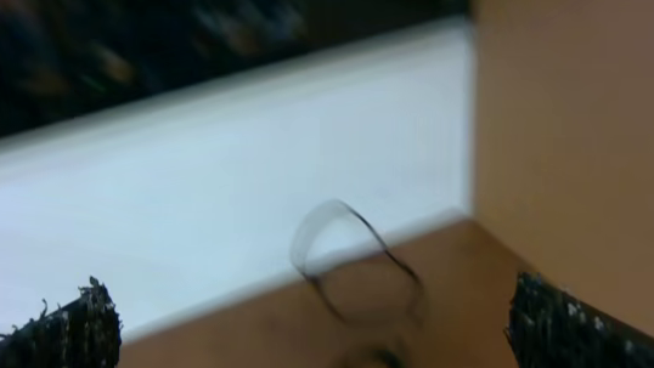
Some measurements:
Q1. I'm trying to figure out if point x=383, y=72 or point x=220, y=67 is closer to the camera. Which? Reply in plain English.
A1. Point x=220, y=67 is nearer.

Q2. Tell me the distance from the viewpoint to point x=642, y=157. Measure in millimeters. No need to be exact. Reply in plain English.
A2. It's 483 millimetres away.

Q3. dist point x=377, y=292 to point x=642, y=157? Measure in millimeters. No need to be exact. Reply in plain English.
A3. Just about 426 millimetres.

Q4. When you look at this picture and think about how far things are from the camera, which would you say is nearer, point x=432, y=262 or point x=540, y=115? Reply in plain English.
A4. That would be point x=540, y=115.

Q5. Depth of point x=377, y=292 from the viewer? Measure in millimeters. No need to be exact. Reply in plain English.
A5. I'd say 710 millimetres.

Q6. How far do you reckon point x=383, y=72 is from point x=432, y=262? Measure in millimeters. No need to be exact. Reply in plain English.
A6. My estimate is 359 millimetres.

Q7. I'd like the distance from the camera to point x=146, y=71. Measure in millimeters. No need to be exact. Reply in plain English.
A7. I'd estimate 517 millimetres.

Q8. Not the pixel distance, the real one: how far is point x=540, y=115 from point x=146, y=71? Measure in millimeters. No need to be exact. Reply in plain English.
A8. Estimated: 567 millimetres.

